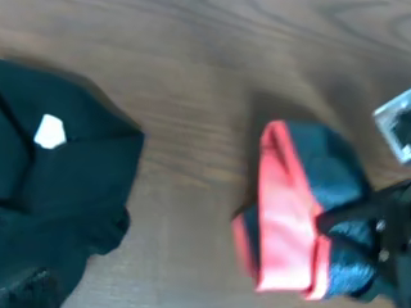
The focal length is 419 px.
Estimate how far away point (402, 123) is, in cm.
24.8
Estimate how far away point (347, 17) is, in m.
0.549
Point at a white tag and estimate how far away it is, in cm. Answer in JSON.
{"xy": [49, 131], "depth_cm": 38.9}
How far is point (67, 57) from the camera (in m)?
0.448
